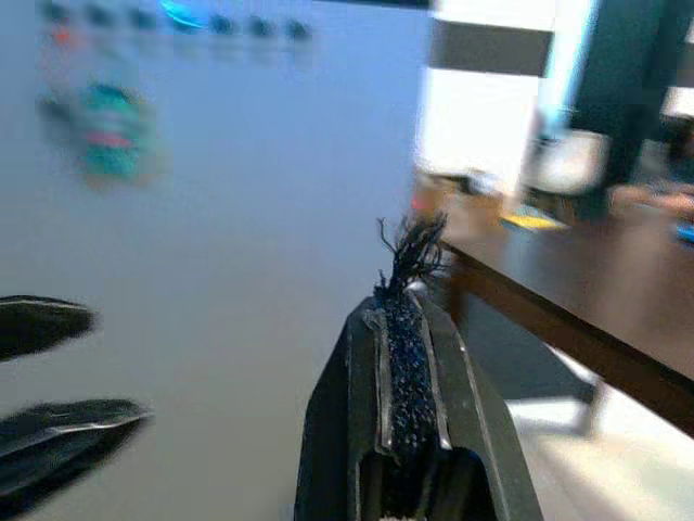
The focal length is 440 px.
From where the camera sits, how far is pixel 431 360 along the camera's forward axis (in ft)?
0.259

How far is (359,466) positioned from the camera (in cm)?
6.3

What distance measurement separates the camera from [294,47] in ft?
1.560

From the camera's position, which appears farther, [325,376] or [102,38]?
[102,38]

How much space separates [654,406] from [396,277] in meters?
0.526

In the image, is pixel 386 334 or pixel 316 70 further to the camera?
pixel 316 70

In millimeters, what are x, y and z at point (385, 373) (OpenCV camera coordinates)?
(6, 20, 75)

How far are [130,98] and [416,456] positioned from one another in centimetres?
49.9

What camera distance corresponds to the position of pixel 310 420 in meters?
0.073

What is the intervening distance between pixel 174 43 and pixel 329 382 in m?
0.478

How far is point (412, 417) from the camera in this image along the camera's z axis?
0.069 m

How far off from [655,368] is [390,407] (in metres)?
0.536

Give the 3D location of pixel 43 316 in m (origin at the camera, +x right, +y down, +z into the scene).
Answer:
(-0.114, 0.022, 0.164)

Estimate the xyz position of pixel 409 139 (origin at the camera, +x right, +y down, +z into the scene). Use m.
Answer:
(0.075, -0.144, 0.536)

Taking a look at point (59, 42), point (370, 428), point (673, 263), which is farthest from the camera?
point (673, 263)

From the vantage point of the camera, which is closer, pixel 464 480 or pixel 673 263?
pixel 464 480

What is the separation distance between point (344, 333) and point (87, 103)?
0.485 m

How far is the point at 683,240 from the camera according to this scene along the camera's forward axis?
952 mm

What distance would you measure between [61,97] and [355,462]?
52.0cm

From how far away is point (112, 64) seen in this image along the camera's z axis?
0.443 m

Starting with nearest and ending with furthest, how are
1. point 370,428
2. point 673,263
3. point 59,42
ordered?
1. point 370,428
2. point 59,42
3. point 673,263

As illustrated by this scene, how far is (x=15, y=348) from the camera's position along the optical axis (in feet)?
0.519

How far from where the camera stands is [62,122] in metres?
0.454
